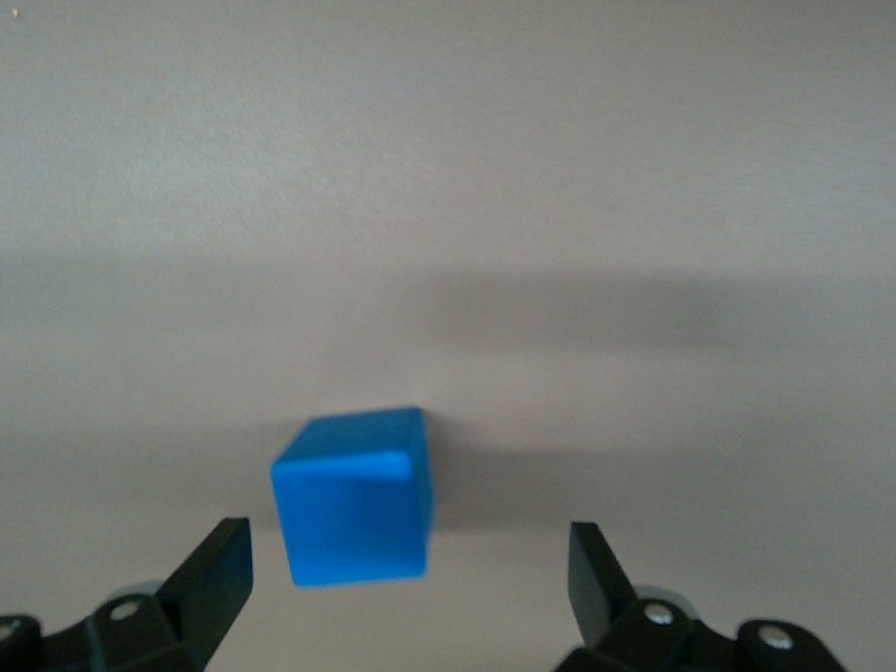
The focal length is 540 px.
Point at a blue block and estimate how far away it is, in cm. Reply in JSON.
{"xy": [353, 486], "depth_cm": 18.4}
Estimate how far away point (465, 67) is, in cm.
20.0
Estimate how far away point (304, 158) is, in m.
0.208
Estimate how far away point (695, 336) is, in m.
0.216
